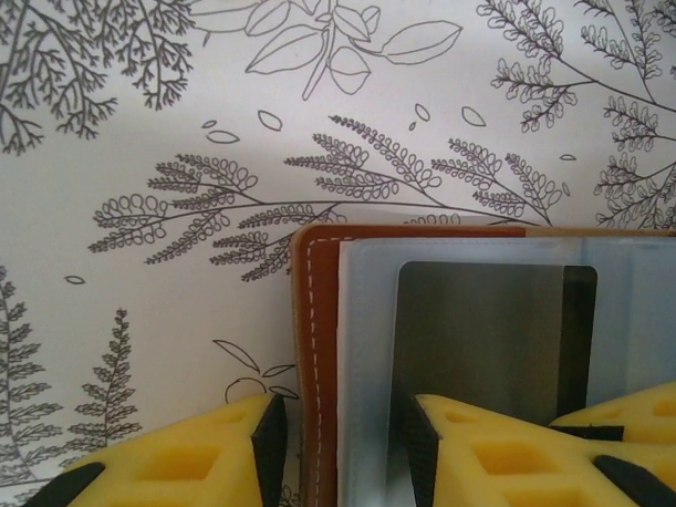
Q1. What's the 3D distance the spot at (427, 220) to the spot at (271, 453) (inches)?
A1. 2.4

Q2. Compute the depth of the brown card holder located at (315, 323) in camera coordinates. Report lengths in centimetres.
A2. 8.6

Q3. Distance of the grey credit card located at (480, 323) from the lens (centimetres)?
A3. 9.6

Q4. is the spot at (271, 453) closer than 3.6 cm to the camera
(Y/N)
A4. N

